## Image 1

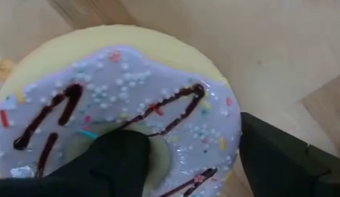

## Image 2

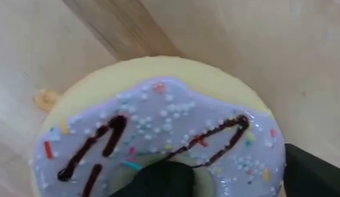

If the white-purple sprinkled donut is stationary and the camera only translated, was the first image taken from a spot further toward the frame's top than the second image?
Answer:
no
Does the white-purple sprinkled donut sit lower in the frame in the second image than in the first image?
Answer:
yes
